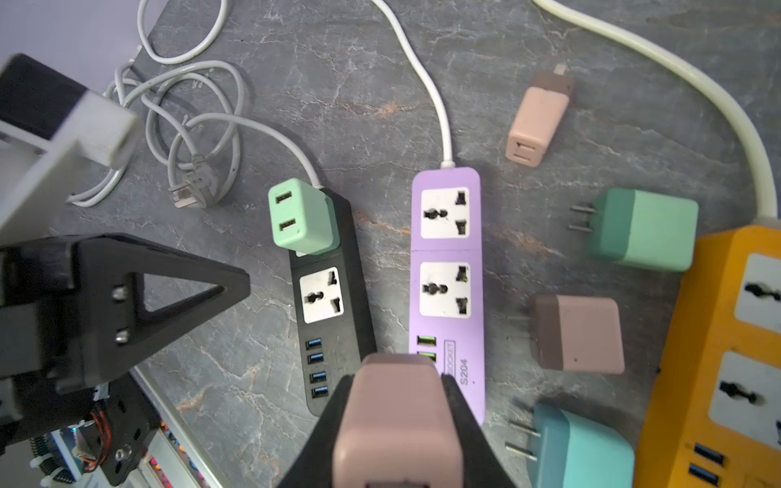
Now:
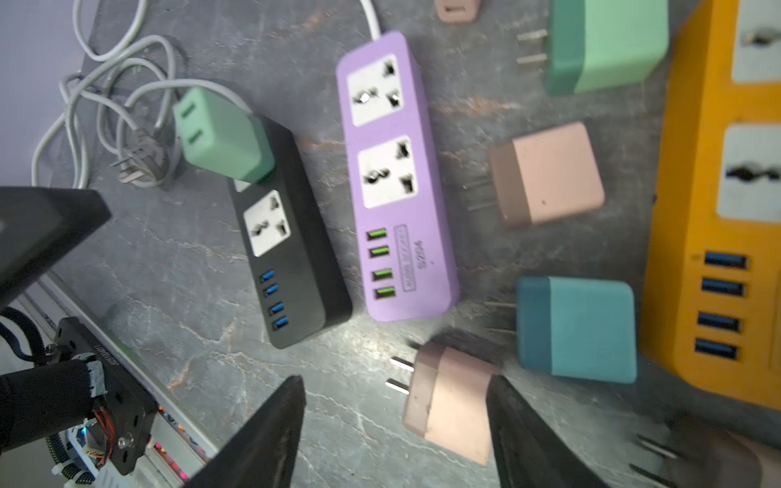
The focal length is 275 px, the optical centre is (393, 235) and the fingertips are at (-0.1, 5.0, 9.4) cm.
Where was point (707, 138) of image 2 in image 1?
[709, 355]
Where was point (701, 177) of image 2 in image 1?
[700, 384]
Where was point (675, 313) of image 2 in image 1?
[665, 484]
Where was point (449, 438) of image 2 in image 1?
out of view
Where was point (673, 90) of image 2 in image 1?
[685, 288]
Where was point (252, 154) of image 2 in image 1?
[327, 239]
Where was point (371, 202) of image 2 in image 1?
[427, 311]
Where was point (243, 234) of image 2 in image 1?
[296, 296]
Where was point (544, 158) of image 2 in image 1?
[582, 322]
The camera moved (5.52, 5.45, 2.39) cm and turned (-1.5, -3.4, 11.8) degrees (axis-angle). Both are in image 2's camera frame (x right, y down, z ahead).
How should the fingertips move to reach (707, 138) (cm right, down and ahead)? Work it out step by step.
Same point in image 1: (709, 355)
Lens distortion: small, but non-square pixels can throw off triangulation
Estimated depth ≈ 10.8 cm
Right of the camera ≈ 12.4 cm
Down from the camera ≈ -3.6 cm
Offset = (right, down, depth) - fingertips = (12.4, -3.6, 10.8) - (-0.1, 5.0, 9.4) = (12.5, -8.6, 1.4) cm
If I closed now, would that point be between the fingertips? no
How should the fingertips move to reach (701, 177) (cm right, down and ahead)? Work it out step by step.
Same point in image 1: (700, 384)
Lens distortion: small, but non-square pixels can throw off triangulation
Estimated depth ≈ 10.7 cm
Right of the camera ≈ 12.0 cm
Down from the camera ≈ -2.1 cm
Offset = (right, down, depth) - fingertips = (12.0, -2.1, 10.7) - (-0.1, 5.0, 9.4) = (12.1, -7.1, 1.3) cm
If I closed now, would that point be between the fingertips? no
